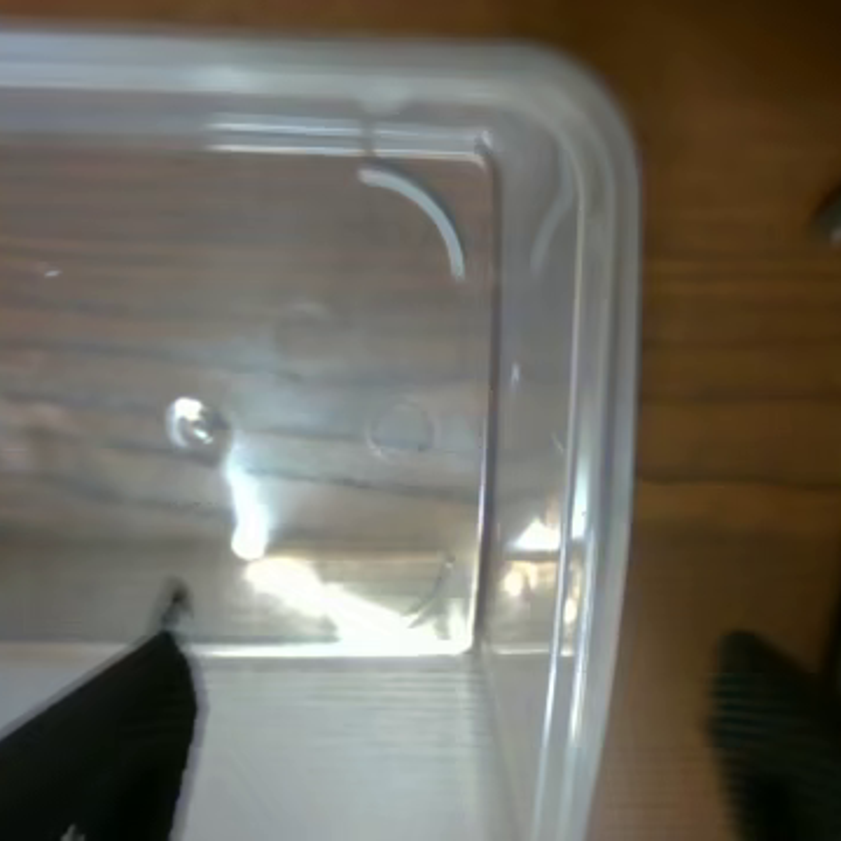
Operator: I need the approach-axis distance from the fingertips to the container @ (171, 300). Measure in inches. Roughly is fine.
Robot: 5in
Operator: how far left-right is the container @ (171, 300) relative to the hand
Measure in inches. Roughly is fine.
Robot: left: 3in
